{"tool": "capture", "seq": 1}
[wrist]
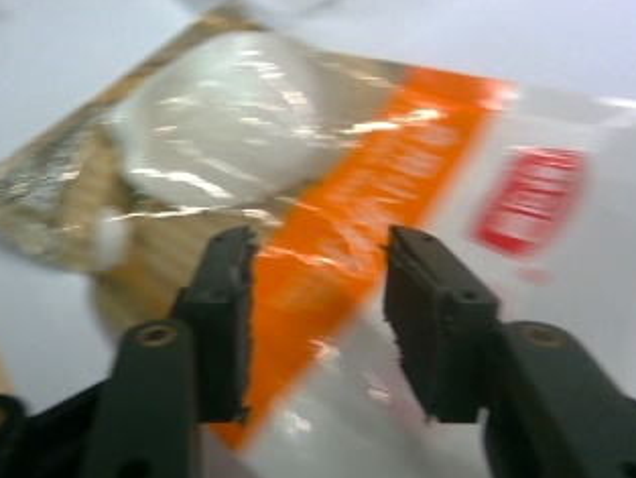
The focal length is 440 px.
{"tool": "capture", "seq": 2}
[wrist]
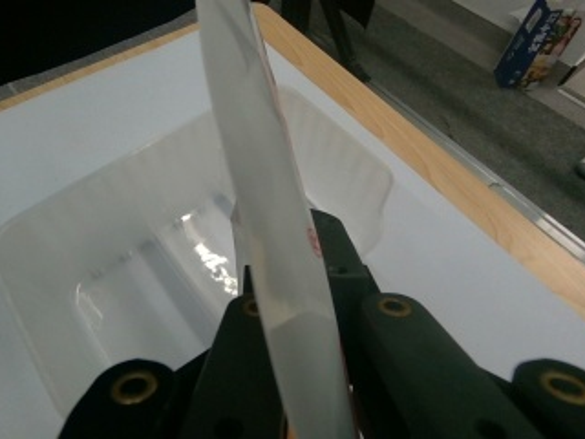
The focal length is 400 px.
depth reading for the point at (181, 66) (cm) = 45.2
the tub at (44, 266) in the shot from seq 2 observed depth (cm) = 26.7
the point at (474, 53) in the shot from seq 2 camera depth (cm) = 155.6
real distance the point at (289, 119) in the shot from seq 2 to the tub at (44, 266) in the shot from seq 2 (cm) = 21.4
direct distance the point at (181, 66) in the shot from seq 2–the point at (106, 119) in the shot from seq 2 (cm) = 11.0
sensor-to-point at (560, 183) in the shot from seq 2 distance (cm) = 127.3
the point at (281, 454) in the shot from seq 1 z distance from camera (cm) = 14.5
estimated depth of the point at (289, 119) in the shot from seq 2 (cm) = 32.6
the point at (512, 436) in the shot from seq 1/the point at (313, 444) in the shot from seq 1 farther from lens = point at (313, 444) in the shot from seq 1
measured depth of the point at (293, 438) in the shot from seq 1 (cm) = 14.7
